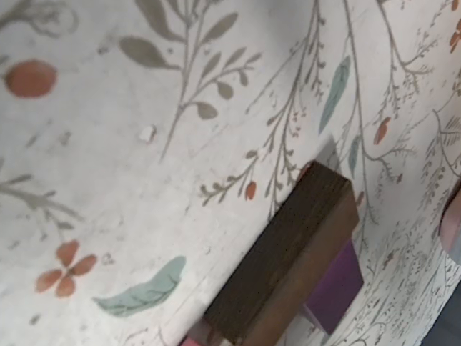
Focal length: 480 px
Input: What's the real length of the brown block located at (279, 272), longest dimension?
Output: 5.9 centimetres
